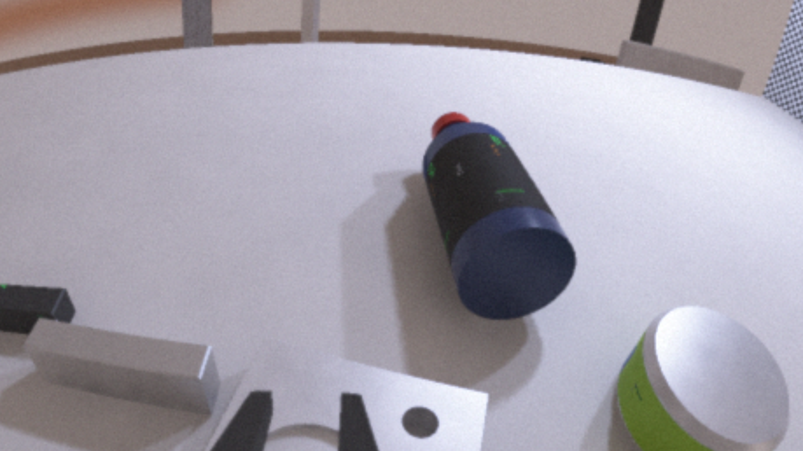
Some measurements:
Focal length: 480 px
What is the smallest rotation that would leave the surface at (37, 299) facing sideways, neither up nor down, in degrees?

Approximately 90°.

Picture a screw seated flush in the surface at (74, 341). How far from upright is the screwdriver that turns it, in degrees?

Approximately 0°.

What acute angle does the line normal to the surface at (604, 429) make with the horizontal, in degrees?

Approximately 90°.

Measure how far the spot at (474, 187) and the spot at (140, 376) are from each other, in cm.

Approximately 17 centimeters.

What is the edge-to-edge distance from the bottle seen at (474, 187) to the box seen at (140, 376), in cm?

Approximately 11 centimeters.

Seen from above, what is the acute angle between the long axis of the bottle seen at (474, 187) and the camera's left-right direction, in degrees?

Approximately 83°.

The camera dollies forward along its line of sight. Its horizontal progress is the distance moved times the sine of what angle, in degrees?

Approximately 54°.

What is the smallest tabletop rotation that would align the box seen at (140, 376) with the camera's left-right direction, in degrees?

Approximately 1°.

